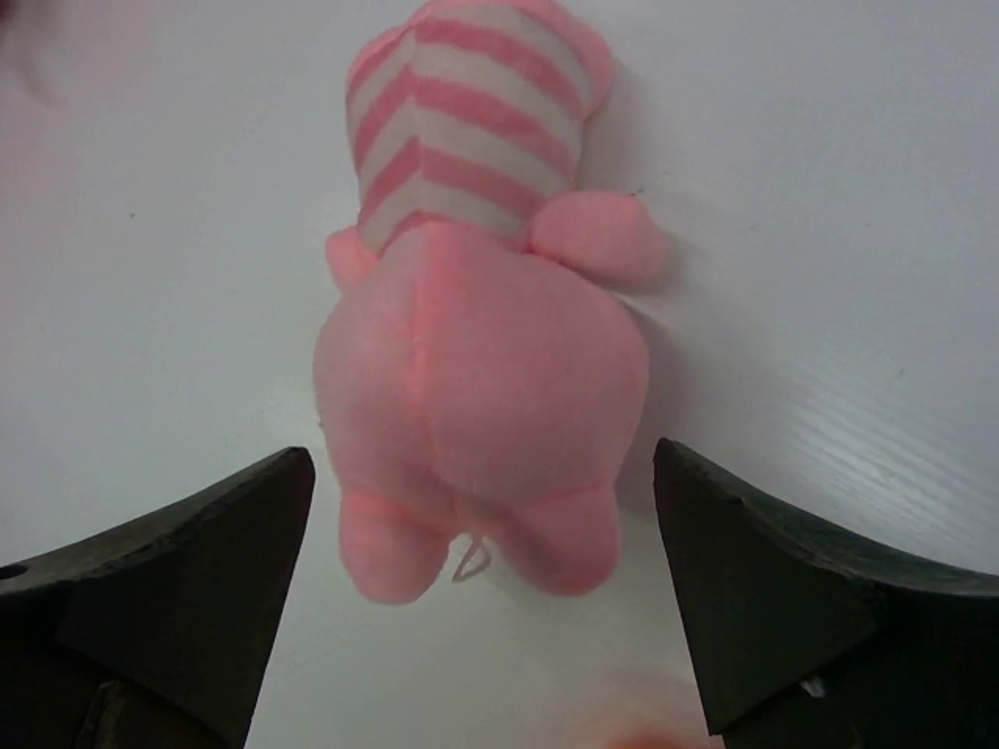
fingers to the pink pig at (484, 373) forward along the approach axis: 2.7 cm
